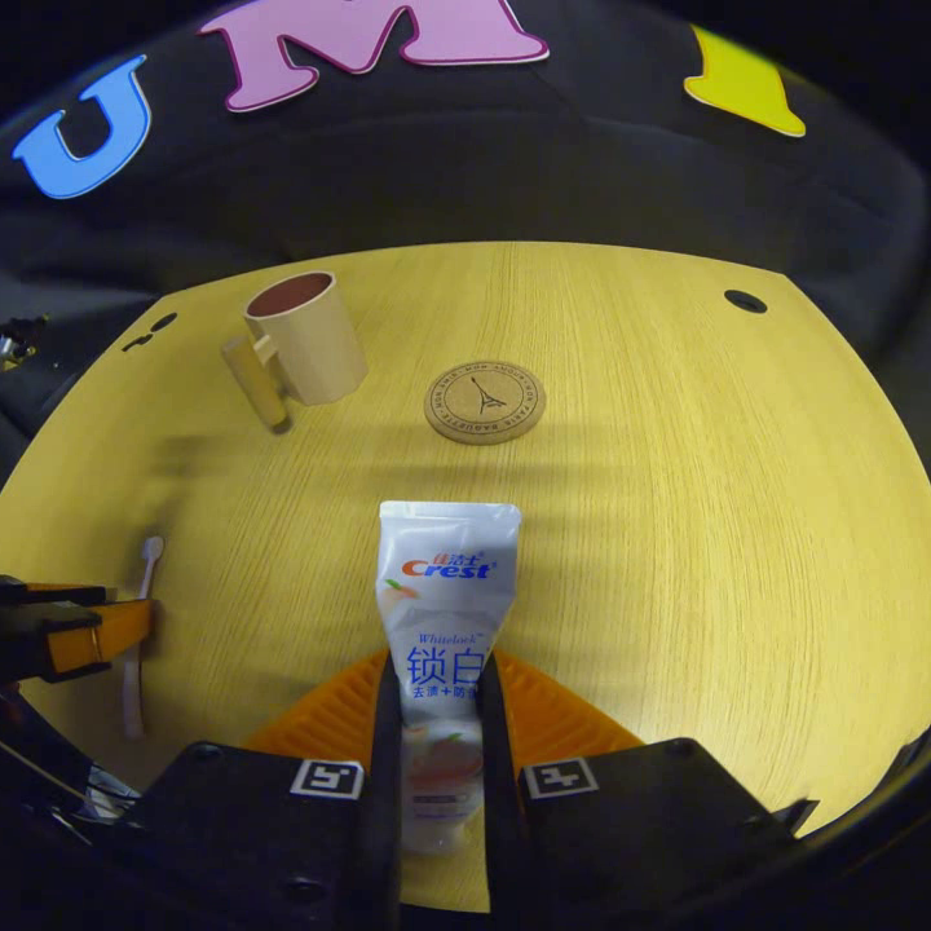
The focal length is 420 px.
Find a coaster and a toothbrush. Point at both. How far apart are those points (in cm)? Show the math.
Coaster: pixel (485, 402), depth ≈ 31.0 cm
Toothbrush: pixel (133, 698), depth ≈ 20.7 cm
Offset in the image plane ≈ 36.7 cm
Depth offset = 31.0 - 20.7 = 10.3 cm
Total distance = √(offset in the image plane² + depth offset²) = √(36.7² + 10.3²) = 38.1 cm
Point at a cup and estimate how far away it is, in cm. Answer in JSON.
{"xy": [305, 340], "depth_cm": 28.5}
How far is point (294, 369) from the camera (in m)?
0.306
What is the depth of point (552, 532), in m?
0.241
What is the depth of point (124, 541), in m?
0.297
